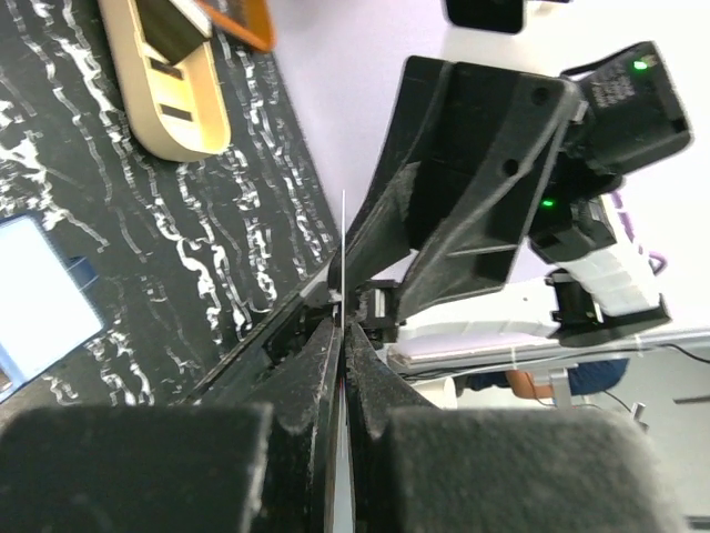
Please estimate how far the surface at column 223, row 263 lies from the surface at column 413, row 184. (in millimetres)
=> about 335 mm
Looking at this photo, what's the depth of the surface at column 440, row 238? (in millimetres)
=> about 186 mm
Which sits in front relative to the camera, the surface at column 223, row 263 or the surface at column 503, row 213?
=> the surface at column 503, row 213
